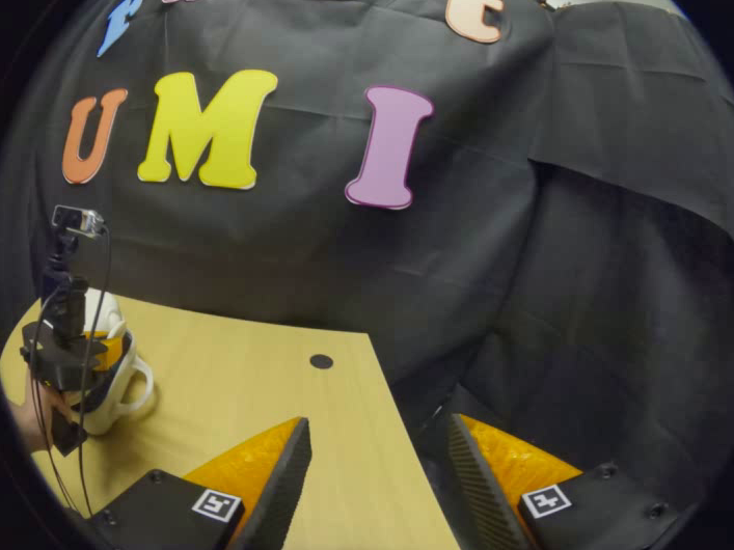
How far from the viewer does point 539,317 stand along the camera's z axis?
33.57 inches

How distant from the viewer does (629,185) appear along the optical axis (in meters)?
0.611

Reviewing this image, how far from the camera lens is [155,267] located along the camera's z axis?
2.516 ft

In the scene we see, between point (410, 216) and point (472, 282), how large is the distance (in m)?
0.298

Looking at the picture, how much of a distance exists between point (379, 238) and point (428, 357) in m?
0.456

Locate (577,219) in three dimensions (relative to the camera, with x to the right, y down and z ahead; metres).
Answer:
(0.552, -0.179, 0.769)

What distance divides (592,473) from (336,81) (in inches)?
33.85

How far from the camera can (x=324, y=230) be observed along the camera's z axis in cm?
81.2

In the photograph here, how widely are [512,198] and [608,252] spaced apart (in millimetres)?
330

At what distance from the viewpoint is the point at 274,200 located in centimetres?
76.3

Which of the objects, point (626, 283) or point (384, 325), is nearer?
point (626, 283)

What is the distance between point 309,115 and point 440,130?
32.1 cm

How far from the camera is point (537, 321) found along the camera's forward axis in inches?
33.62

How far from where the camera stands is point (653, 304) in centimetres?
55.3

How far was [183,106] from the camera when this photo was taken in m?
0.639

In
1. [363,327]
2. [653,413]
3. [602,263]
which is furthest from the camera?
[363,327]

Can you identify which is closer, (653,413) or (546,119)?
(653,413)

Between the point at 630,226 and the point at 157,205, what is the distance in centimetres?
114.4

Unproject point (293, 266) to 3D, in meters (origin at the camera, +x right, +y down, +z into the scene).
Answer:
(-0.181, -0.027, 0.830)

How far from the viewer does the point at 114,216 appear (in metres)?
0.703

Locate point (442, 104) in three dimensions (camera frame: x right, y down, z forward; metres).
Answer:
(0.186, -0.493, 0.749)

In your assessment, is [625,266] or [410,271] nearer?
[625,266]

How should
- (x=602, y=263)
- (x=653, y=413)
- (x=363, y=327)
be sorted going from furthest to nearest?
(x=363, y=327) → (x=602, y=263) → (x=653, y=413)
